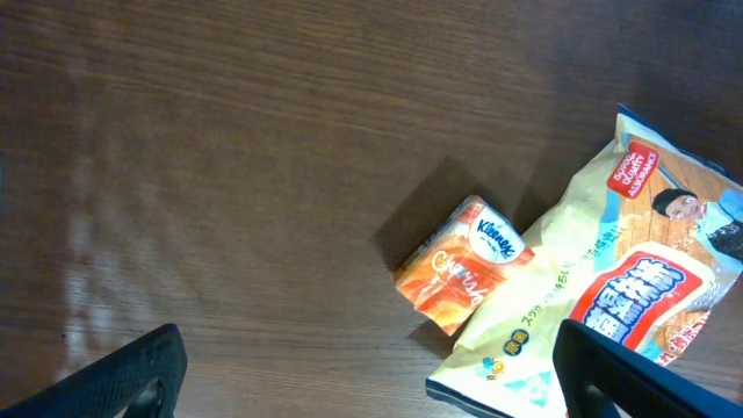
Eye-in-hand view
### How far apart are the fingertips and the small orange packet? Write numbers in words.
One hundred forty millimetres.

